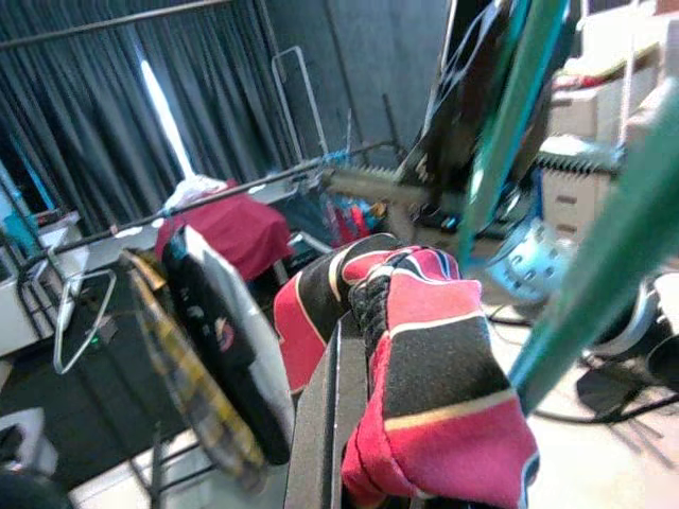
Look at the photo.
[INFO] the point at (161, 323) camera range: 97 cm.
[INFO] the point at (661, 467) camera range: 96 cm.
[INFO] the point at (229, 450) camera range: 108 cm.
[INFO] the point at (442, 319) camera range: 7 cm.
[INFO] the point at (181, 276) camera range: 102 cm.
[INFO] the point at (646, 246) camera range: 9 cm.
